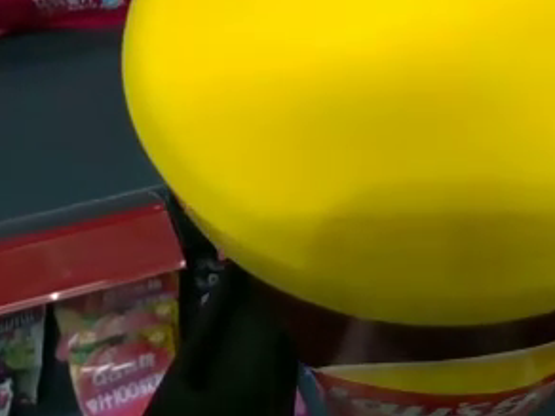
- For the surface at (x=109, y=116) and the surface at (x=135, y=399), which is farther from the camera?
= surface at (x=135, y=399)
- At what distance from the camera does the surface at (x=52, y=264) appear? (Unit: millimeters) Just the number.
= 339
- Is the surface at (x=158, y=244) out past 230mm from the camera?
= yes
